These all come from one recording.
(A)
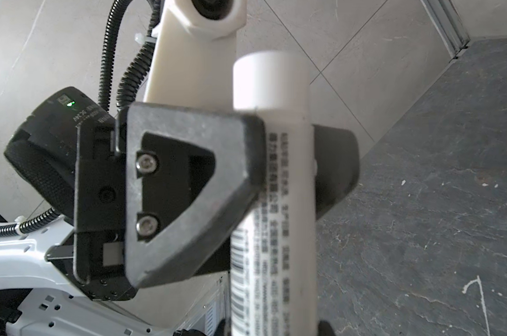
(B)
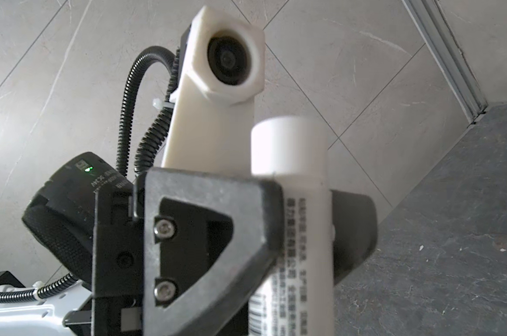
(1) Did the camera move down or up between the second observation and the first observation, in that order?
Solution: down
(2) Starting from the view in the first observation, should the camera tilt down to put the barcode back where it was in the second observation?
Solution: no
